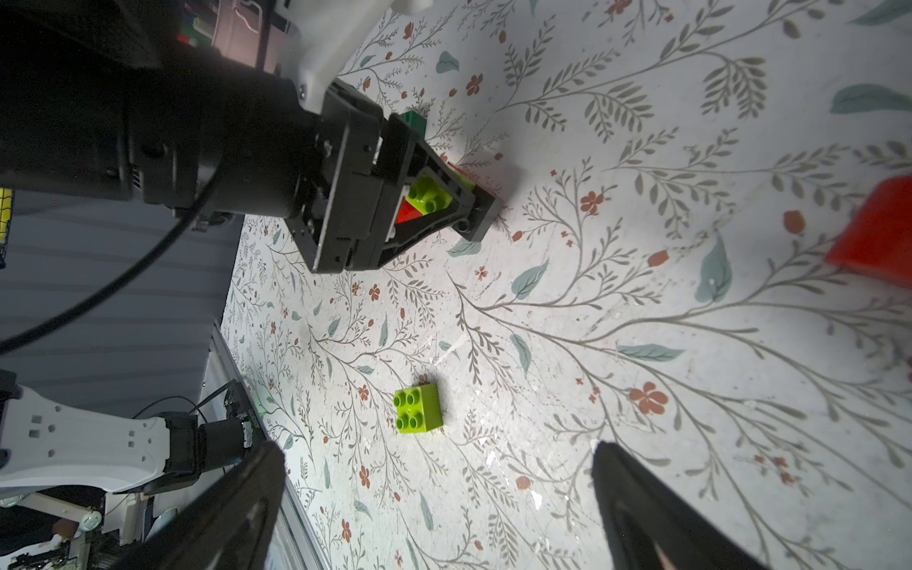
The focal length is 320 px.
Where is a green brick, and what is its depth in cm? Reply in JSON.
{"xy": [416, 402], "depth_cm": 25.0}
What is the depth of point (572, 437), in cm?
19.1
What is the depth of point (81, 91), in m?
0.100
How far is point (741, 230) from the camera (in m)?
0.150
